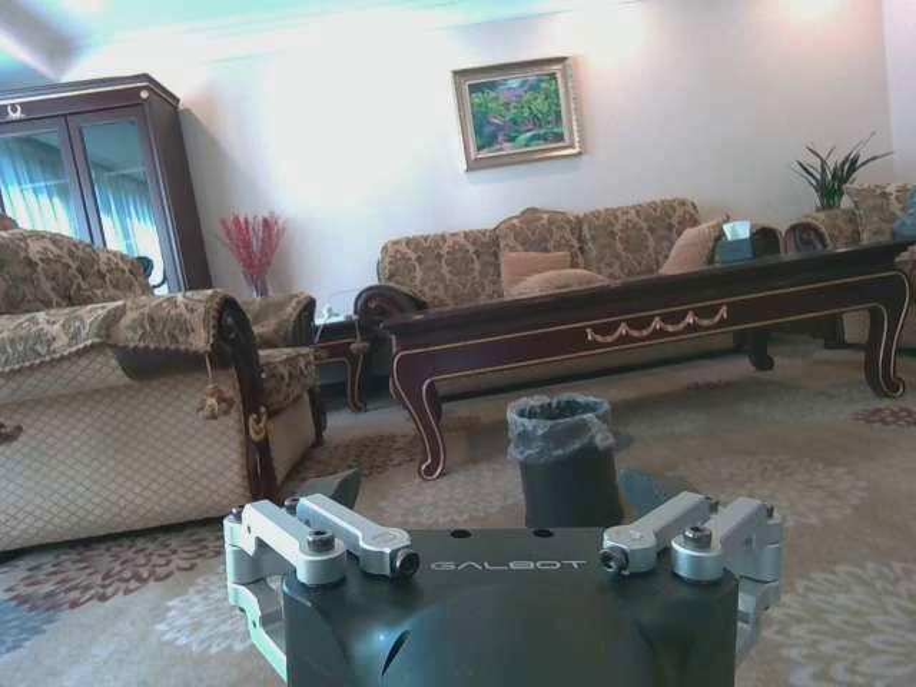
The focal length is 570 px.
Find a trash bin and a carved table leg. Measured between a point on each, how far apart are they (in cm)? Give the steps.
Trash bin: at (561, 440), depth ≈ 119.3 cm
Carved table leg: at (762, 361), depth ≈ 255.5 cm
Offset in the image plane ≈ 116.7 cm
Depth offset = 255.5 - 119.3 = 136.2 cm
Straight-line distance = √(offset in the image plane² + depth offset²) = √(116.7² + 136.2²) = 179.4 cm
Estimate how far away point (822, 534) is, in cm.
107.2
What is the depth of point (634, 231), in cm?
357.5
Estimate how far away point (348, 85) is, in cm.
372.9
